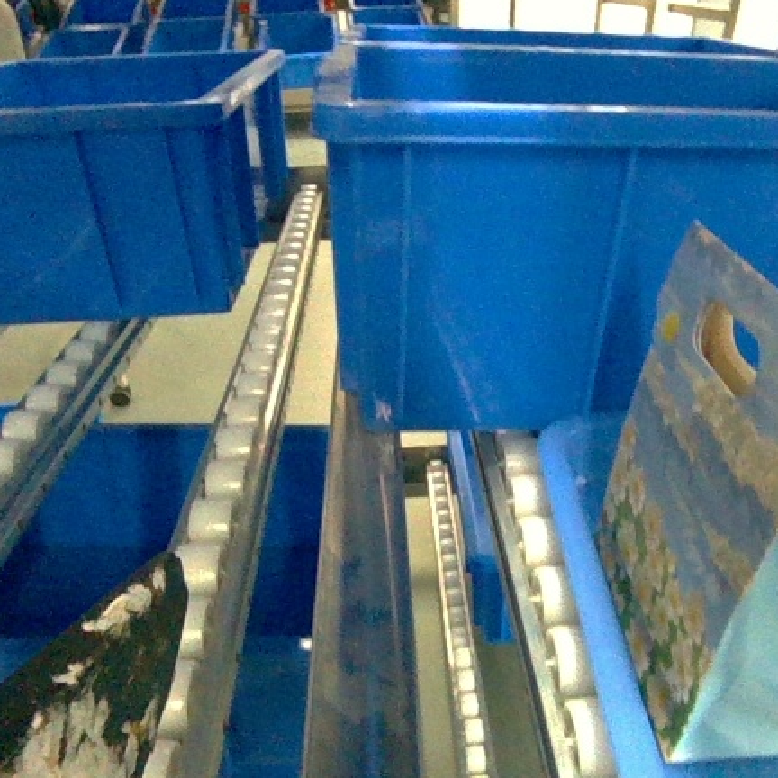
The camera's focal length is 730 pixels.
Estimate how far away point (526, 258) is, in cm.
34.7
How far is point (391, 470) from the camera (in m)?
0.37
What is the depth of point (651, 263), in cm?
35.3
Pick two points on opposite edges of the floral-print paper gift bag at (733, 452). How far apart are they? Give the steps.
True size ≈ 16.7 cm
Opposite edges: (704, 758), (752, 269)
Size in the image = √((752 − 704)² + (758 − 269)²) = 491 px
